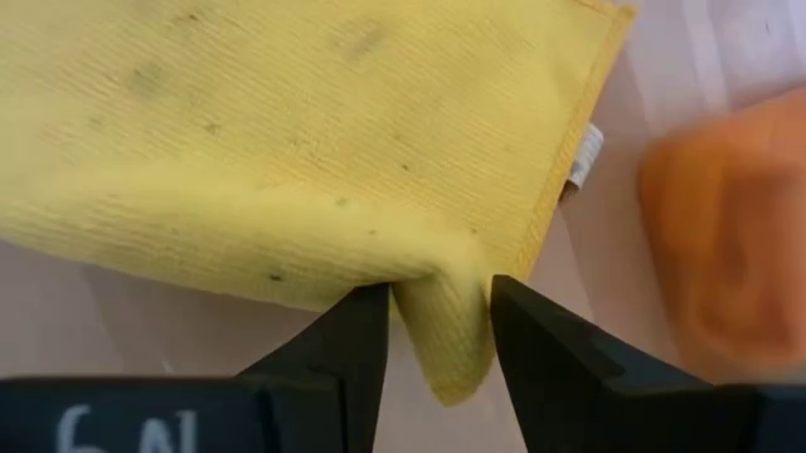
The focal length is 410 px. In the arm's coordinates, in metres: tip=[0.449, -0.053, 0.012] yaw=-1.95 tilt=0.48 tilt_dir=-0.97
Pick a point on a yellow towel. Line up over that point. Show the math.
Yellow towel: pixel (442, 283)
Going straight down, the gripper lands at: (442, 296)
Offset right in the picture ≈ -0.004 m
Offset up in the picture ≈ 0.005 m
Picture right, in the arm's axes = (cos(yaw), sin(yaw)) = (cos(-1.95), sin(-1.95)) = (-0.370, -0.929)
Picture up, in the arm's axes = (-sin(yaw), cos(yaw)) = (0.929, -0.370)
Move = offset right * picture right + offset up * picture up = -0.004 * (-0.370, -0.929) + 0.005 * (0.929, -0.370) = (0.006, 0.002) m
Target = tip + move = (0.449, -0.053) + (0.006, 0.002) = (0.455, -0.051) m
Distance to move = sqrt(0.006^2 + 0.002^2) = 0.006 m
Lined up to begin with (within 0.02 m)? 0.006 < 0.02, so yes
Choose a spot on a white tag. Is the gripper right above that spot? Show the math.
White tag: pixel (583, 157)
Going straight down, the gripper lands at: (442, 296)
Offset right in the picture ≈ 0.057 m
Offset up in the picture ≈ 0.043 m
Picture right, in the arm's axes = (cos(yaw), sin(yaw)) = (cos(-1.95), sin(-1.95)) = (-0.370, -0.929)
Picture up, in the arm's axes = (-sin(yaw), cos(yaw)) = (0.929, -0.370)
Move = offset right * picture right + offset up * picture up = 0.057 * (-0.370, -0.929) + 0.043 * (0.929, -0.370) = (0.019, -0.069) m
Target = tip + move = (0.449, -0.053) + (0.019, -0.069) = (0.468, -0.122) m
Distance to move = sqrt(0.019^2 + (-0.069)^2) = 0.072 m
Lined up (within 0.02 m)? 0.072 >= 0.02, so no
